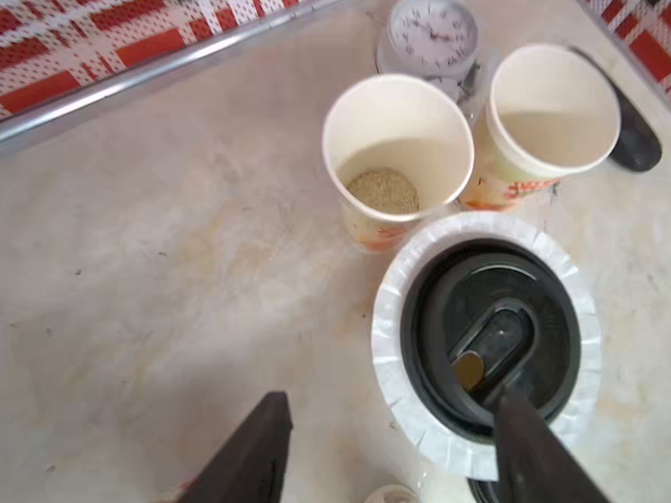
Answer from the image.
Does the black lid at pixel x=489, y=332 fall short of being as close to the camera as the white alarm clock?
No.

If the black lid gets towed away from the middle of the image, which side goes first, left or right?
Right.

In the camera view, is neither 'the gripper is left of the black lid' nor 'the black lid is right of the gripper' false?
Yes.

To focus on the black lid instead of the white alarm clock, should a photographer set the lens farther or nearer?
Nearer.

